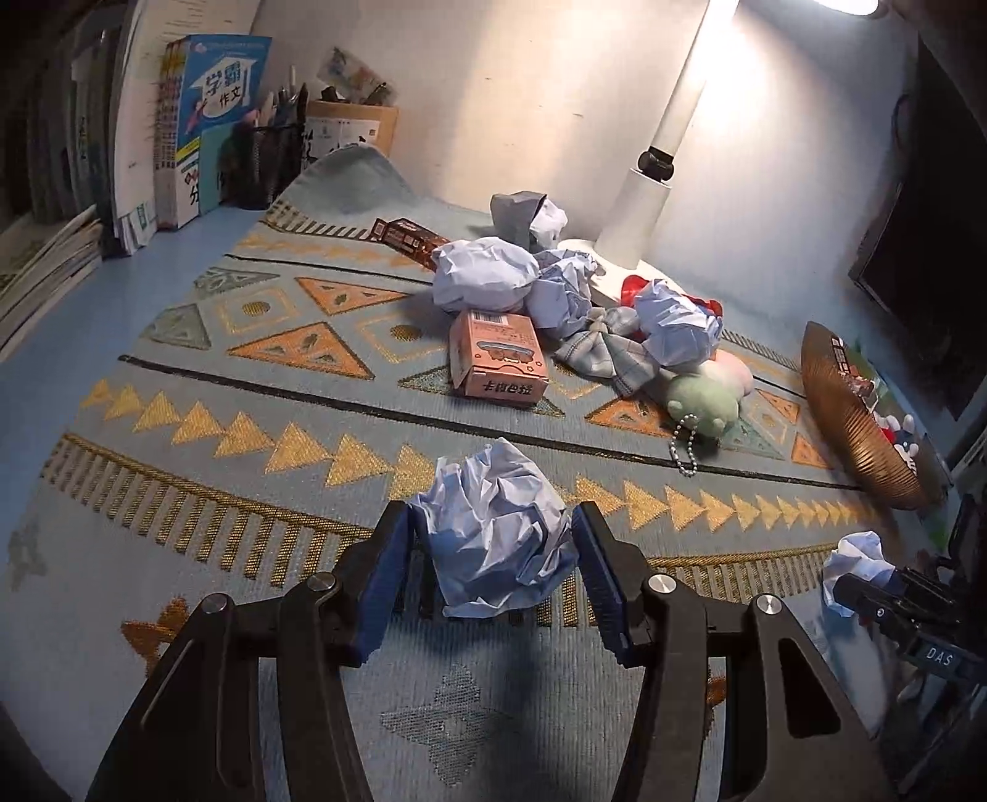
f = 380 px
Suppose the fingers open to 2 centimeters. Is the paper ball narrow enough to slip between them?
no

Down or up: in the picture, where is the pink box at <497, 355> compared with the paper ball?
up

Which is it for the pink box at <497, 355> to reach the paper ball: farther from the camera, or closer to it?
closer

